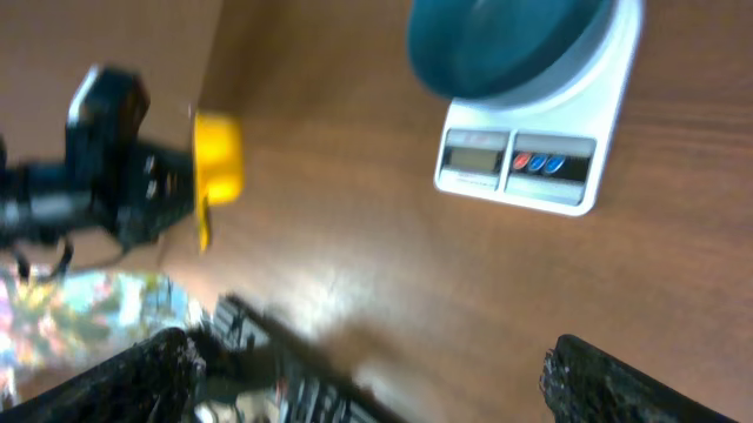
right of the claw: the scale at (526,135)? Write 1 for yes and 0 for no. 1
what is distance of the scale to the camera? 0.340 m
